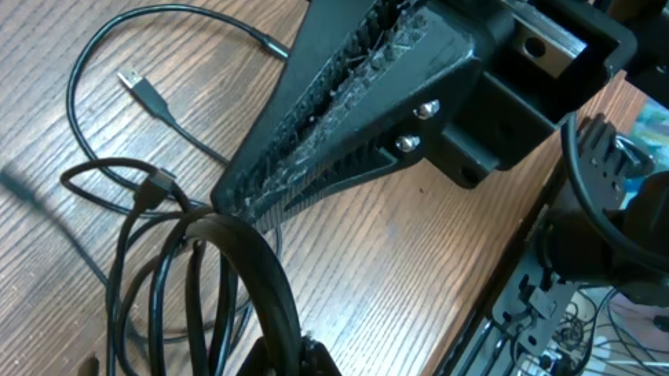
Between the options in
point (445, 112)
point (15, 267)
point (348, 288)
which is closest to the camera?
point (445, 112)

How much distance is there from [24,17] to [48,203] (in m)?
0.129

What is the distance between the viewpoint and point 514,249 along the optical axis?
432 millimetres

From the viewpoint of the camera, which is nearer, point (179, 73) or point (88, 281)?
point (88, 281)

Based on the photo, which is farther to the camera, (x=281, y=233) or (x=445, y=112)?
(x=281, y=233)

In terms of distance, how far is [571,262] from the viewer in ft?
1.268

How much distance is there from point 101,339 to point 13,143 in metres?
0.143

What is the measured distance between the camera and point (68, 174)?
283 millimetres

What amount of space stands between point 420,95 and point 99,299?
0.270m

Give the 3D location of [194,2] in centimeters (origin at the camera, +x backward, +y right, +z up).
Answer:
(-33.9, -10.7, 14.3)

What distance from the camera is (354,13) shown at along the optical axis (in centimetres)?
11.8

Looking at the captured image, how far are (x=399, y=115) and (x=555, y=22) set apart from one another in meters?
0.047

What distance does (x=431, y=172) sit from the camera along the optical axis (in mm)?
407

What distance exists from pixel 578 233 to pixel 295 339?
0.365 m

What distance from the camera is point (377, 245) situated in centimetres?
37.8

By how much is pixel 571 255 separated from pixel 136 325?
0.347 m

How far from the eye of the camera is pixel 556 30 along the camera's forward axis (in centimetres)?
12.0

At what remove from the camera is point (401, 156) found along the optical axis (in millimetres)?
152

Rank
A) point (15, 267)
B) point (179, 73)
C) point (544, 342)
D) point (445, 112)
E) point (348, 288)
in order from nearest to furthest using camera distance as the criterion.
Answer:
point (445, 112), point (15, 267), point (179, 73), point (348, 288), point (544, 342)

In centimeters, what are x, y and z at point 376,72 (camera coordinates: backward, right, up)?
(-11.5, 1.0, 2.9)

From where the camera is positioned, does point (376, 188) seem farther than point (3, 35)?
Yes

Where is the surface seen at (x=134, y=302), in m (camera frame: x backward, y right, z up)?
(-0.297, -0.139, -0.079)

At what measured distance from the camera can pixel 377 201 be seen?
382 millimetres
